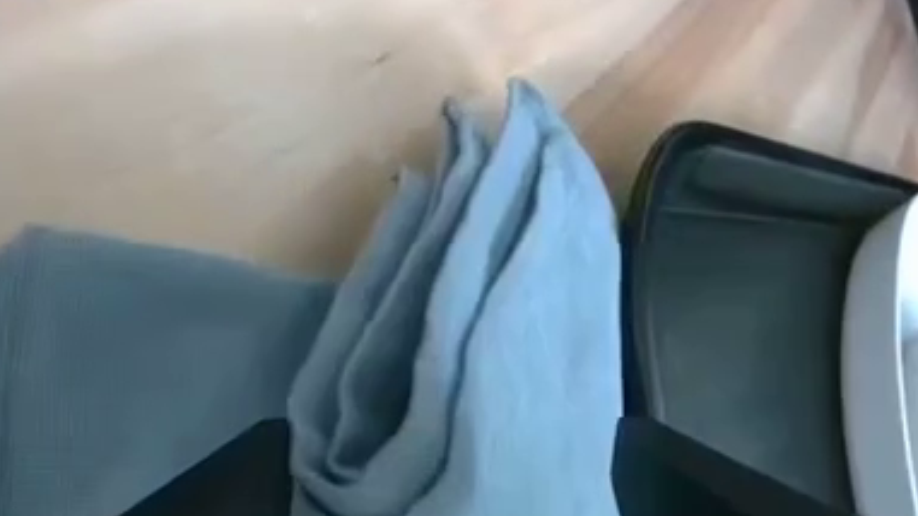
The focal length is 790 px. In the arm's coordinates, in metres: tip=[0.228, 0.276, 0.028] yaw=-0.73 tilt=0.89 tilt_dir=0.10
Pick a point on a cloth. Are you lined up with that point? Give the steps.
Cloth: at (427, 403)
Spot straight below the gripper: (453, 461)
Error right in the image ≈ -0.003 m
Error up in the image ≈ 0.008 m
Image right, in the arm's axes = (cos(yaw), sin(yaw)) = (cos(-0.73), sin(-0.73)) = (0.745, -0.667)
Image up, in the arm's axes = (-sin(yaw), cos(yaw)) = (0.667, 0.745)
Move = error right · image right + error up · image up = -0.003 · (0.745, -0.667) + 0.008 · (0.667, 0.745) = (0.003, 0.008) m
New position = tip + move = (0.228, 0.276) + (0.003, 0.008) = (0.231, 0.284) m
Distance to move = √(0.003² + 0.008²) = 0.009 m
Lined up (within 0.02 m)? 0.009 < 0.02, so yes
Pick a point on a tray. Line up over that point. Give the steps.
Tray: at (728, 295)
Spot straight below the gripper: (453, 461)
Error right in the image ≈ 0.174 m
Error up in the image ≈ 0.069 m
Image right, in the arm's axes = (cos(yaw), sin(yaw)) = (cos(-0.73), sin(-0.73)) = (0.745, -0.667)
Image up, in the arm's axes = (-sin(yaw), cos(yaw)) = (0.667, 0.745)
Move = error right · image right + error up · image up = 0.174 · (0.745, -0.667) + 0.069 · (0.667, 0.745) = (0.176, -0.065) m
New position = tip + move = (0.228, 0.276) + (0.176, -0.065) = (0.404, 0.211) m
Distance to move = √(0.176² + (-0.065)²) = 0.188 m
Lined up already (within 0.02 m)? 0.188 ≥ 0.02, so no
